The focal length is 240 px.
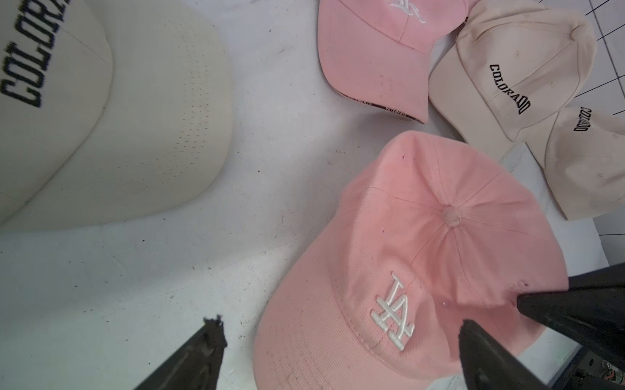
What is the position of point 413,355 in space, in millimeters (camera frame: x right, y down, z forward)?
(64, 94, 149)

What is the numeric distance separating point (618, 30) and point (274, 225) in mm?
692

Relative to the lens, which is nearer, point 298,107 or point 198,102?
point 198,102

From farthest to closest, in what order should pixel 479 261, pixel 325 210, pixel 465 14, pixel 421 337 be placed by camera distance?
pixel 465 14, pixel 325 210, pixel 479 261, pixel 421 337

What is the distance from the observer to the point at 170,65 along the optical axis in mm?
193

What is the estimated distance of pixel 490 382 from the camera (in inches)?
3.00

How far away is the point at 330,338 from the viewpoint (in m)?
0.157

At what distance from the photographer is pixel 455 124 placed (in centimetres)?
31.5

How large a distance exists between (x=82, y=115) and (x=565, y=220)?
2.120 feet

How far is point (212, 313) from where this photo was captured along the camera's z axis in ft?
0.619

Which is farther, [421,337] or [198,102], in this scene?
[198,102]

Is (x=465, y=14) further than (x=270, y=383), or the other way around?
(x=465, y=14)

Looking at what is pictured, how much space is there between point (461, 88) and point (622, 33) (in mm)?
373

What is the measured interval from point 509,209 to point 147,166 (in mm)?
268

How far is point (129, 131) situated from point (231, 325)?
146mm

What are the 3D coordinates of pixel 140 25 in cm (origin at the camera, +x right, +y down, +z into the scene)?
(-12.6, -11.8, 19.3)

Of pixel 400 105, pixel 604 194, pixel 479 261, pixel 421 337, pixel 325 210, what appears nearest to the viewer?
pixel 421 337

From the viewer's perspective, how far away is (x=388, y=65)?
267 mm

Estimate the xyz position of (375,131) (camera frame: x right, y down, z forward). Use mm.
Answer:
(74, -69, 276)

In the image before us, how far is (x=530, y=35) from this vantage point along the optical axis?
32.8 centimetres

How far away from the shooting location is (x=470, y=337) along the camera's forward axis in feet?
0.282

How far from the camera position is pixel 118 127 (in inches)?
6.86

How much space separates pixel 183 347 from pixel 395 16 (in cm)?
31.7
